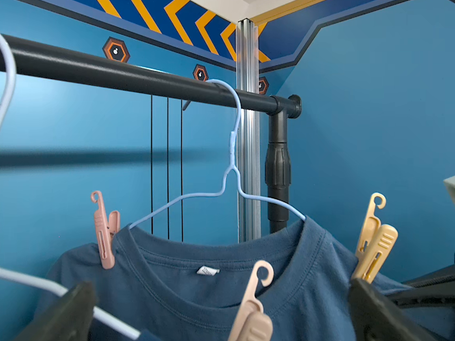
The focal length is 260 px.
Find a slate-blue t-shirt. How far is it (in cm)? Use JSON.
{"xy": [153, 290], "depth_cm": 24.9}
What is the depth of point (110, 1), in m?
0.436
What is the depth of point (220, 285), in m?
0.250
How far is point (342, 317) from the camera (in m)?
0.215
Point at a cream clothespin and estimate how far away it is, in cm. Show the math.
Location: (250, 334)
Edges: (234, 320), (271, 332)
Apparent size = √((271 - 234)² + (332 - 320)²) = 39 px
Physical size ≈ 2.0 cm
Depth = focal length · physical size / apparent size = 260 · 2.0 / 39 = 13.3 cm
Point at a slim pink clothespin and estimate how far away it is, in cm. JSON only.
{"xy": [109, 231], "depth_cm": 28.1}
